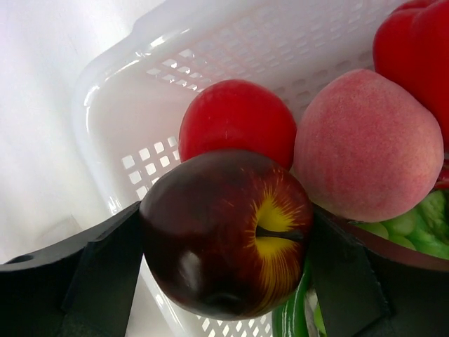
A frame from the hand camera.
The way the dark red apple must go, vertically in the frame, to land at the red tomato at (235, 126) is up.
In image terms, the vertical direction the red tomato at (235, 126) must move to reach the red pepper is up.
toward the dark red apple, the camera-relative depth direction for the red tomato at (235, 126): closer
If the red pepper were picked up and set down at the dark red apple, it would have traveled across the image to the left.
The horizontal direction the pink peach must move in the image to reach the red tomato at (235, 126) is left.
